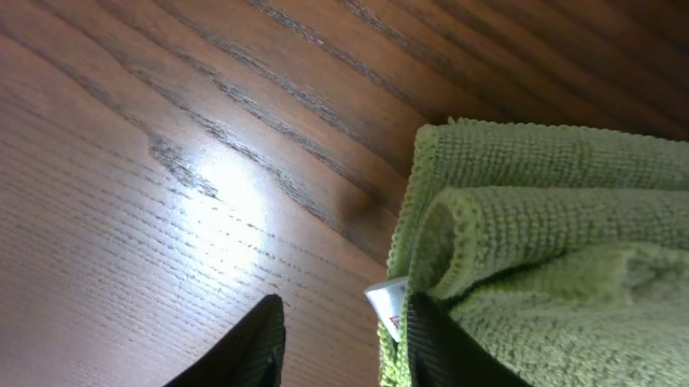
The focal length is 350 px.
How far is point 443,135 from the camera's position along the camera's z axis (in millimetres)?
91

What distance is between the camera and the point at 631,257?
7.9 cm

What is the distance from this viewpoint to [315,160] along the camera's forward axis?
10.8 centimetres

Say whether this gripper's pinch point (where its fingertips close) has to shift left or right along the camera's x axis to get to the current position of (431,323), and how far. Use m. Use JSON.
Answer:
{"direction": "right", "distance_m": 0.019}

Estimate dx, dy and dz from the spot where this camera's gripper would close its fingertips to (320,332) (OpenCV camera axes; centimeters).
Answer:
(-0.8, 1.9, 3.8)

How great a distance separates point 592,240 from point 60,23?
6.06 inches

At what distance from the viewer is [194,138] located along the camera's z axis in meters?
0.109

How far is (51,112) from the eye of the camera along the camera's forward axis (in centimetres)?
11.1

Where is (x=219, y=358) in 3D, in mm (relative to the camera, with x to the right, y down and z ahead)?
(-21, 29, 61)

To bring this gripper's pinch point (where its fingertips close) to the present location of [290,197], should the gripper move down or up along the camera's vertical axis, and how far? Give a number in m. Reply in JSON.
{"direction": "up", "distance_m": 0.033}

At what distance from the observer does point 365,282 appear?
0.400 ft

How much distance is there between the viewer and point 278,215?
0.380 ft

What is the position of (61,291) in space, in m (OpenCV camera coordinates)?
(-0.113, 0.040, 0.140)

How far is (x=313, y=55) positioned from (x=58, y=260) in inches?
4.97

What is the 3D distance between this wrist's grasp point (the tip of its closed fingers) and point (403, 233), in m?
0.029

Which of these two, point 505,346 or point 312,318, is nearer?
point 505,346

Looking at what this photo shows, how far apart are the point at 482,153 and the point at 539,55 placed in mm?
29

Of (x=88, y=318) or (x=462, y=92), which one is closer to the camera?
(x=462, y=92)

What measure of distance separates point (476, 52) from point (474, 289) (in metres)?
0.062

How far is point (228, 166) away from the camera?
0.364ft

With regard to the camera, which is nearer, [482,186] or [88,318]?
[482,186]

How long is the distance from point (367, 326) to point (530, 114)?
8.9 centimetres

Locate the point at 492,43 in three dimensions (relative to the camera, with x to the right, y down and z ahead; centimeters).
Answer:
(3.9, -3.9, 9.0)

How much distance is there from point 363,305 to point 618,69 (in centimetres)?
10.3

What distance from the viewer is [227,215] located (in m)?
0.117
